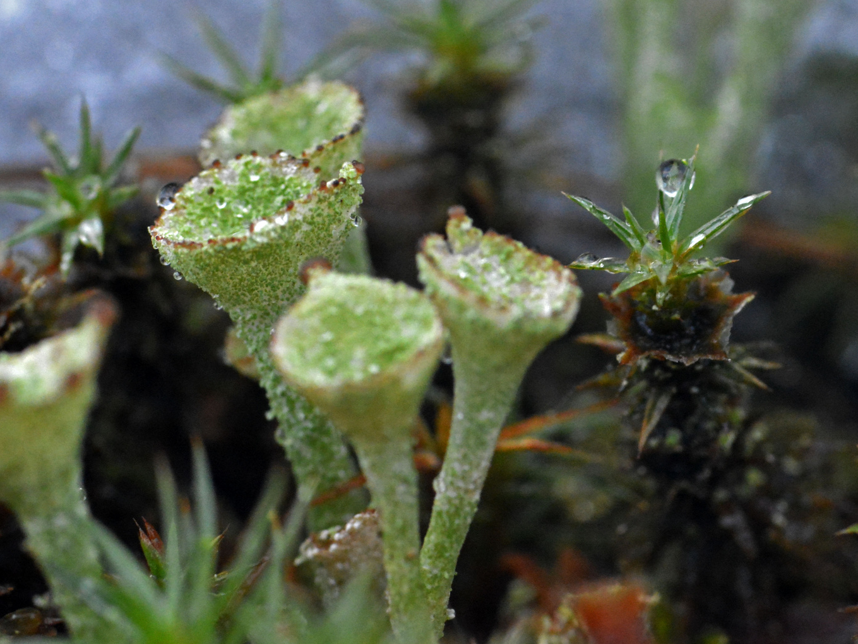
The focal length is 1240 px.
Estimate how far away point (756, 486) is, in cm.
6.6
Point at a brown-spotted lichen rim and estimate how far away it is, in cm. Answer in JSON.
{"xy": [251, 225], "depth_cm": 5.1}
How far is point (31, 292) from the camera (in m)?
0.067
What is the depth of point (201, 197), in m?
0.054
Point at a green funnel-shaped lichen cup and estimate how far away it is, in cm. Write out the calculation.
Location: (485, 364)
Endpoints: (440, 630), (506, 239)
Span in pixels = sqrt((506 - 440)**2 + (630 - 239)**2) = 397 px
Physical span ~ 1.6 cm
Depth = focal length * physical span / span in pixels = 1240 * 1.6 / 397 = 5.0 cm
